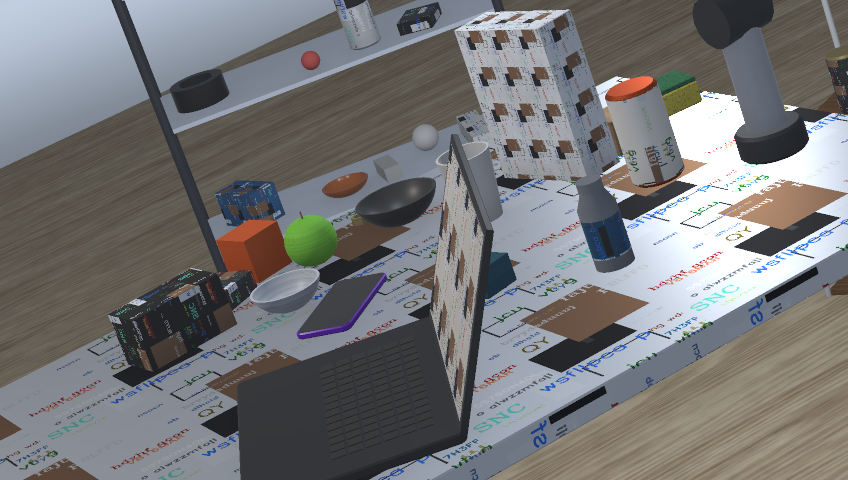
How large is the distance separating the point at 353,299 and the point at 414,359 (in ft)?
0.891

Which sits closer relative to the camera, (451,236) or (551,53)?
(451,236)

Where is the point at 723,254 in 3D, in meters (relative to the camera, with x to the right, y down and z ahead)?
(0.330, 0.016, 2.754)

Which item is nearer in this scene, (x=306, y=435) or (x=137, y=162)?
(x=306, y=435)

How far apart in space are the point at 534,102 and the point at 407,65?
406.0 cm

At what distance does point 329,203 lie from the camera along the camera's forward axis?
5.205 meters

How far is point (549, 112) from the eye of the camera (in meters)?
3.117

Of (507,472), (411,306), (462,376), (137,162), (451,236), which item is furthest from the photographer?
(137,162)

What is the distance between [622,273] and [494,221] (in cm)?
33.8

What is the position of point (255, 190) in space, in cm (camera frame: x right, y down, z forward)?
(-34.9, -10.3, 519.3)

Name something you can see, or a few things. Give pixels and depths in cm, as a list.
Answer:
- box [537, 95]: 311.8 cm
- phone [342, 306]: 298.1 cm

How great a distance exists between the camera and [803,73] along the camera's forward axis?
19.445ft

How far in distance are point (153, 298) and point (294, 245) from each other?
0.679ft

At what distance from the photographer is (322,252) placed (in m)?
3.147

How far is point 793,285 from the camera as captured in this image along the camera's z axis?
2.633 meters

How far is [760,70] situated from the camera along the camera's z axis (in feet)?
9.672

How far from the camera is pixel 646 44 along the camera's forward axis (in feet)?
21.573

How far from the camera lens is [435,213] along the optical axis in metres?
3.210
